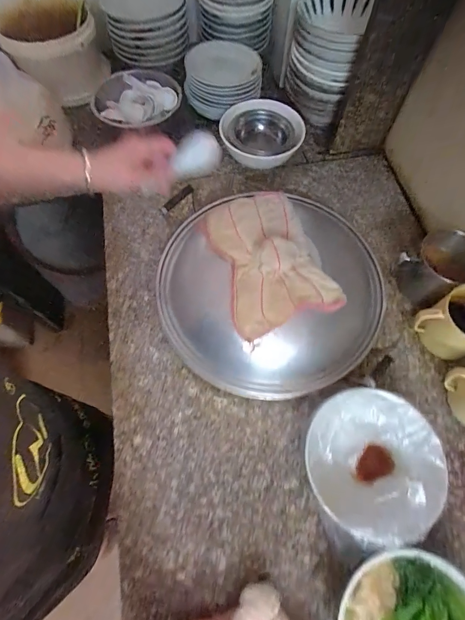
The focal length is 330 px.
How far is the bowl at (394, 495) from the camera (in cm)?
46.0
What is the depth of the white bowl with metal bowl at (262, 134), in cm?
70.7
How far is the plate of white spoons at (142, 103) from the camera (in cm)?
75.2
